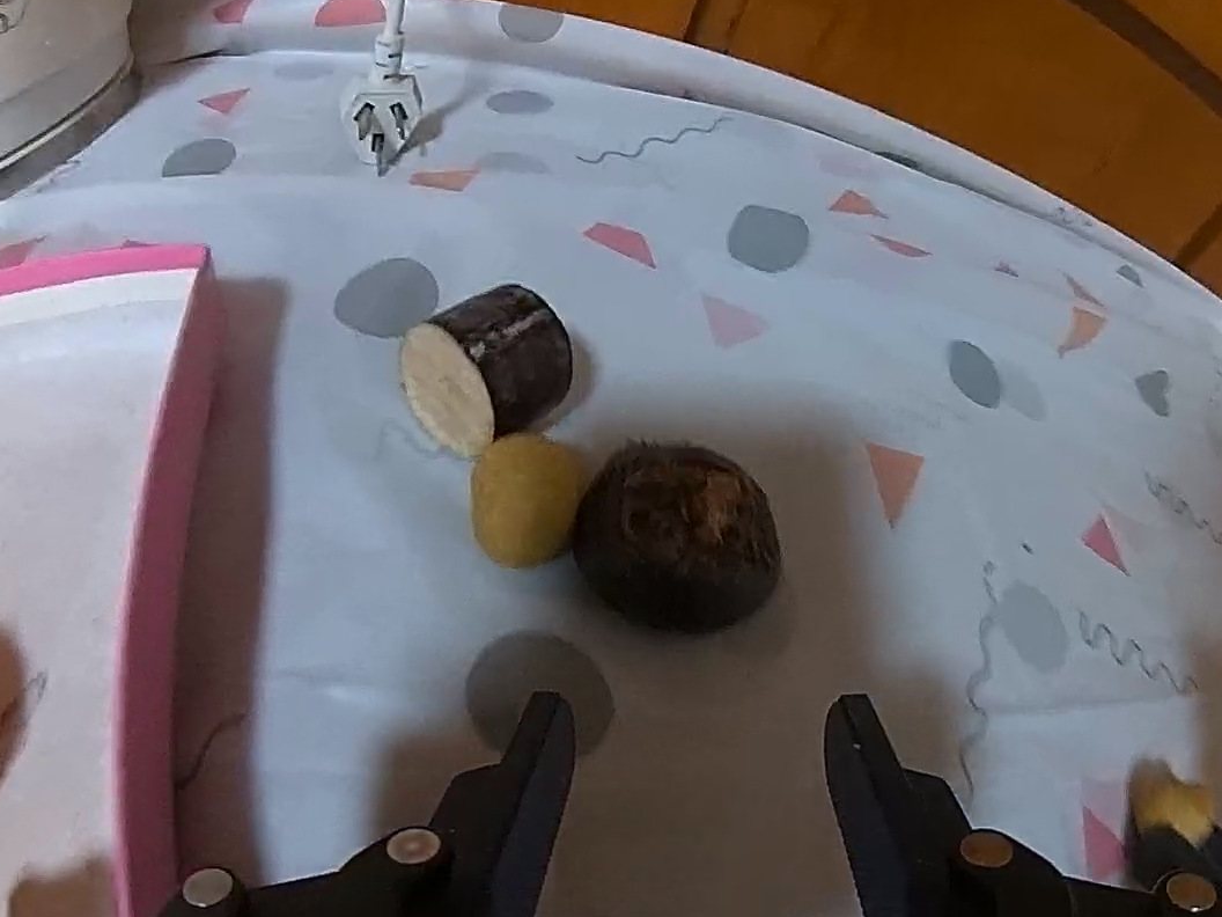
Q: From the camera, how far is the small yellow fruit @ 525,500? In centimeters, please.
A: 14.4 centimeters.
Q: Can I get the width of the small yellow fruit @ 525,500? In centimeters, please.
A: 2.3 centimeters.
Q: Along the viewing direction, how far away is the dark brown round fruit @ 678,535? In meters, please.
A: 0.150 meters.
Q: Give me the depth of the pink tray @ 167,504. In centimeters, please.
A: 11.4 centimeters.
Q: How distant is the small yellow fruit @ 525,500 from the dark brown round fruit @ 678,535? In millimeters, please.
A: 33 millimeters.
